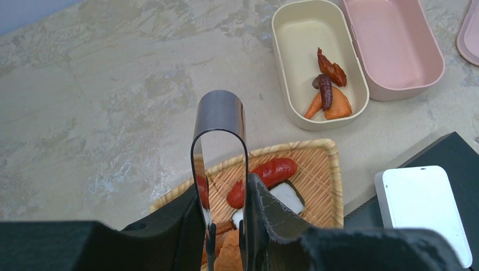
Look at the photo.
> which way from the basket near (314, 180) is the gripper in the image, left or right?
Left.
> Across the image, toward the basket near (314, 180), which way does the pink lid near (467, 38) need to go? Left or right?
Left.
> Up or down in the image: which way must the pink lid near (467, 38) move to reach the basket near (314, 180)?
Down.
